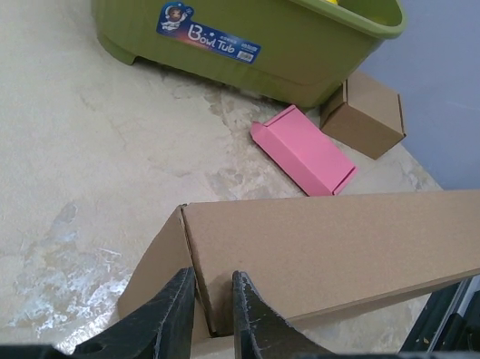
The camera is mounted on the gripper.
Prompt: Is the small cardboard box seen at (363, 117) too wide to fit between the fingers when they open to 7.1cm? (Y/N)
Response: Y

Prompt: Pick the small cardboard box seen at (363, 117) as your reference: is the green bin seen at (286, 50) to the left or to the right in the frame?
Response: Left

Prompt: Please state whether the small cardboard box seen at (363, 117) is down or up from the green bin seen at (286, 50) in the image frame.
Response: Down

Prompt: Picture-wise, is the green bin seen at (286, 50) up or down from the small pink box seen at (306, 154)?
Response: Up

